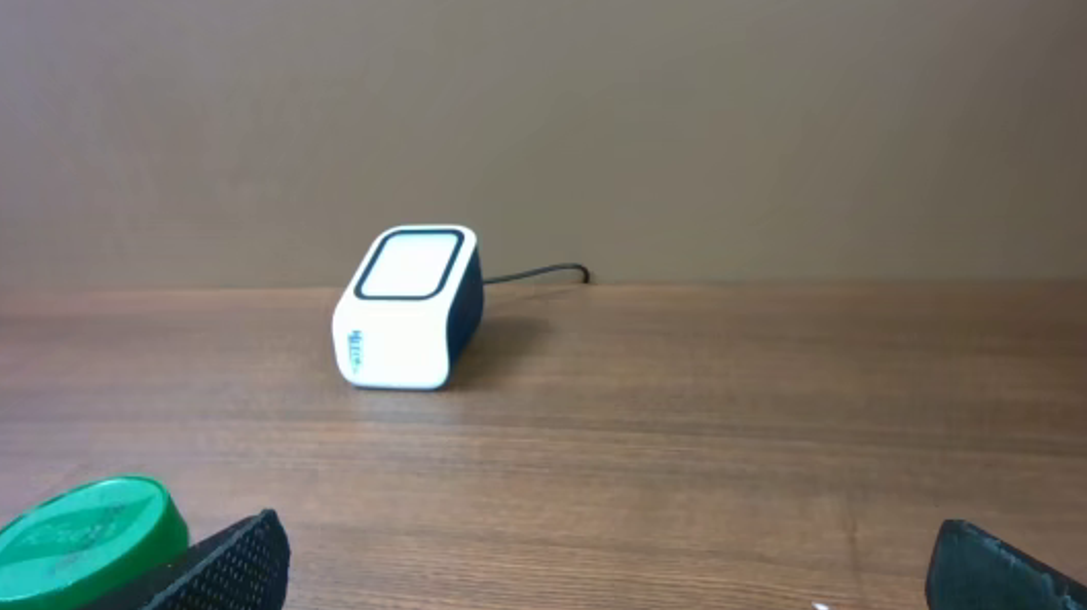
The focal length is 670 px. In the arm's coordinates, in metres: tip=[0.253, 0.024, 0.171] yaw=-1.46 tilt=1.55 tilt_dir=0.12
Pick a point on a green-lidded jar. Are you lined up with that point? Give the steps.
Green-lidded jar: pixel (105, 532)
Where the gripper would land if lowered vertically: below the image
Error right in the image ≈ -0.200 m
Error up in the image ≈ 0.117 m
Image right, in the arm's axes = (cos(yaw), sin(yaw)) = (cos(-1.46), sin(-1.46)) = (0.111, -0.994)
Image up, in the arm's axes = (-sin(yaw), cos(yaw)) = (0.994, 0.111)
Move = error right × image right + error up × image up = -0.200 × (0.111, -0.994) + 0.117 × (0.994, 0.111) = (0.094, 0.212) m
Goal = tip + move = (0.253, 0.024) + (0.094, 0.212) = (0.347, 0.236) m
Distance to move = √(0.094² + 0.212²) = 0.232 m
Lined up (within 0.02 m)? 0.232 ≥ 0.02, so no
